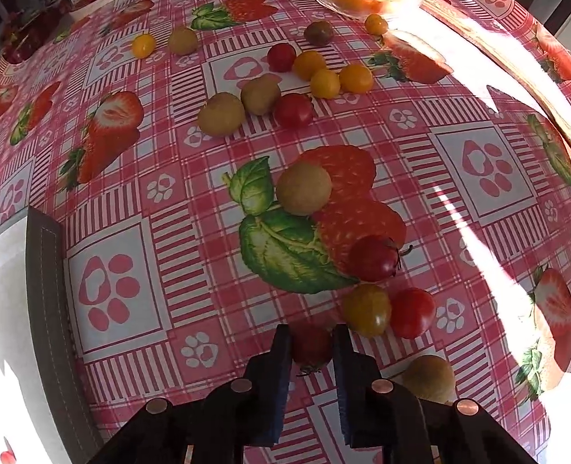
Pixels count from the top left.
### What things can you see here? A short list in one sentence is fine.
I can see small round fruits in red, yellow and tan, a patterned cloth, a black gripper and part of a white object with a dark edge.

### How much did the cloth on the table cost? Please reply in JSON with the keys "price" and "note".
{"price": null, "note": "The photo doesn't show what the cloth cost, so I can't tell."}

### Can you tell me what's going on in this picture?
A black gripper is reaching down to a small round red fruit, with more small round fruits scattered over a patterned cloth.

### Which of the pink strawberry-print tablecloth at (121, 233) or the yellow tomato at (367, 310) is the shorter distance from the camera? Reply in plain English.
Going with the yellow tomato.

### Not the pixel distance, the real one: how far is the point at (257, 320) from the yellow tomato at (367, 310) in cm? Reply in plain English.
Straight line: 5.1 centimetres.

